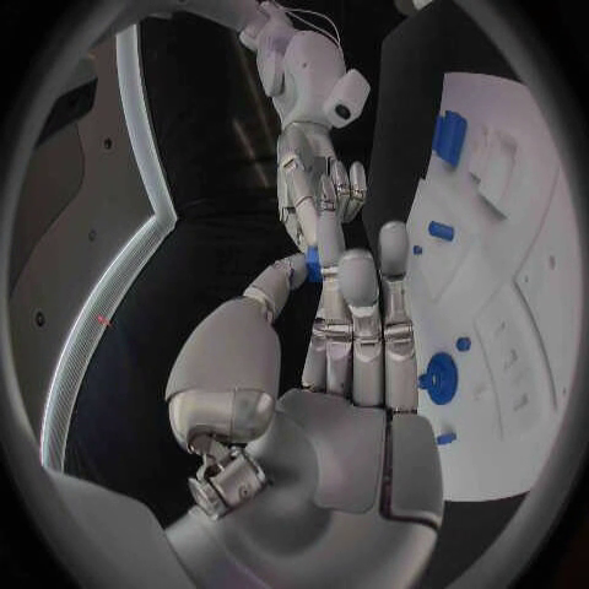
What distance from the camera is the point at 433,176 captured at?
0.19m

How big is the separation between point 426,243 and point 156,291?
135.3cm

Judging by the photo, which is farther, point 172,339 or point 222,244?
point 222,244

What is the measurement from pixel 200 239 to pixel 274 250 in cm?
62.2

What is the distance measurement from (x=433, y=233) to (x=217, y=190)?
4.505 feet

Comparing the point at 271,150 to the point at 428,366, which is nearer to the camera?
the point at 428,366

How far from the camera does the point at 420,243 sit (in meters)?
0.24

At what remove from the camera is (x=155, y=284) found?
3.044 feet

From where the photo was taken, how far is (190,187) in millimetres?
1086

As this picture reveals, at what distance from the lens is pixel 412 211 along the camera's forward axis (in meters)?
0.26

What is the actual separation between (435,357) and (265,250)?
101.4 cm

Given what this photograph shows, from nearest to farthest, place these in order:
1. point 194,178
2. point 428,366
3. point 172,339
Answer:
point 428,366, point 172,339, point 194,178

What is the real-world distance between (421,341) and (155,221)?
1691mm

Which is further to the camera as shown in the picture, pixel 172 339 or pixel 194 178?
pixel 194 178

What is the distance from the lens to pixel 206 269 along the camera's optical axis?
1.00 metres

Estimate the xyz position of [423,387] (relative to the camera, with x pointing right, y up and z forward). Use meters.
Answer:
(0.193, -0.113, 0.196)

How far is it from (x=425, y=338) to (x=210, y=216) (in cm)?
155.3

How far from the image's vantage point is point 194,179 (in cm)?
104.3

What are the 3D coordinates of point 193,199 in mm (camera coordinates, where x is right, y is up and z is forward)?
(-887, 650, 1170)

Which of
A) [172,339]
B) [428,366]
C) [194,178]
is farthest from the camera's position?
[194,178]

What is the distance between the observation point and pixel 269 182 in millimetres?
1067

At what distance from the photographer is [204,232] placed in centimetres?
118.9

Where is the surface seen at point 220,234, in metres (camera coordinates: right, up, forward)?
(-0.588, 0.364, 1.162)
